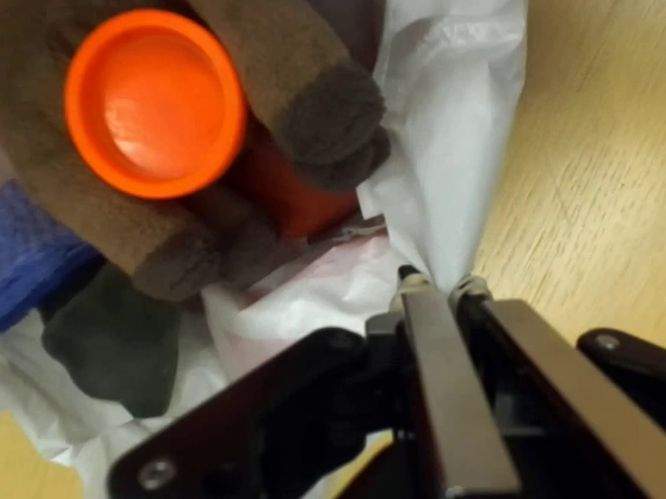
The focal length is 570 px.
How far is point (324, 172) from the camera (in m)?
0.168
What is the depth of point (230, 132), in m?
0.161
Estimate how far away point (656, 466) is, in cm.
7.5
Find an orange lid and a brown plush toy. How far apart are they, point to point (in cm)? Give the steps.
Orange lid: at (154, 101), depth ≈ 16.4 cm
Brown plush toy: at (192, 242), depth ≈ 16.9 cm
Offset in the image plane ≈ 4.2 cm
Depth offset = 16.9 - 16.4 = 0.5 cm
Straight-line distance = √(offset in the image plane² + depth offset²) = √(4.2² + 0.5²) = 4.2 cm
